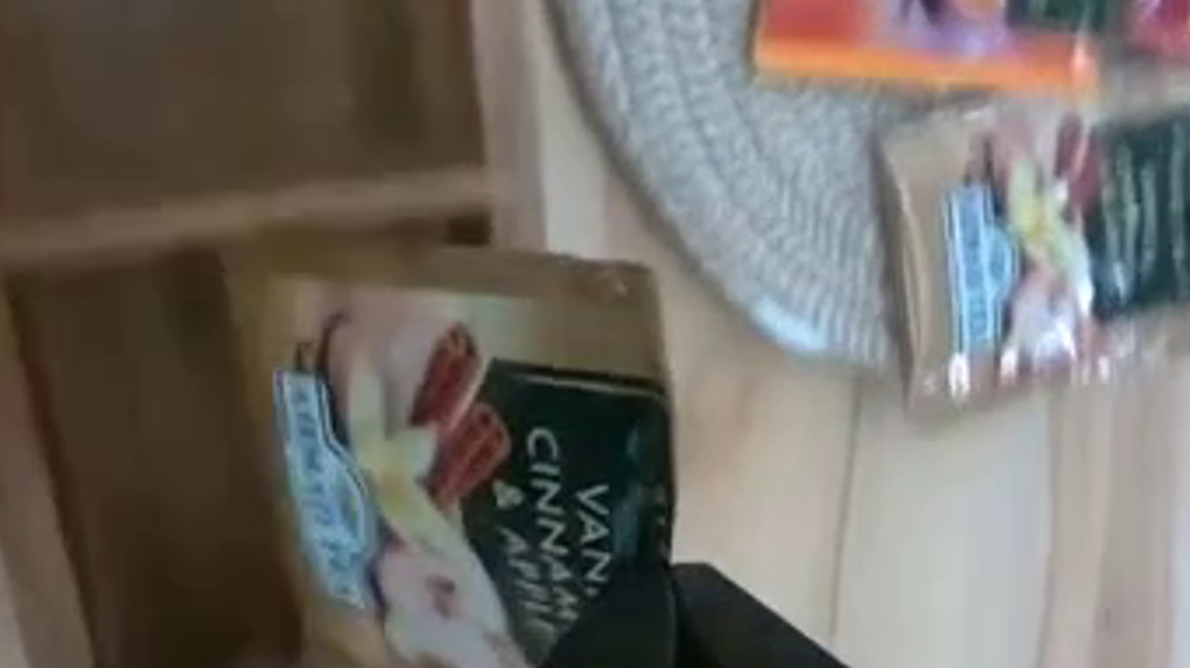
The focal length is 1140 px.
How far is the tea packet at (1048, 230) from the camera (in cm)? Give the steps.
True size ≈ 6.0 cm
Edge pixels: (1030, 104), (1070, 381)
Size in pixels = sqrt((1070 - 1030)^2 + (381 - 104)^2) = 280 px
Depth = focal length * true size / size in pixels = 1140 * 6.0 / 280 = 24.4 cm
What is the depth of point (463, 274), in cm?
11.8
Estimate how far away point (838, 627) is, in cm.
26.6
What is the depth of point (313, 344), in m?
0.139
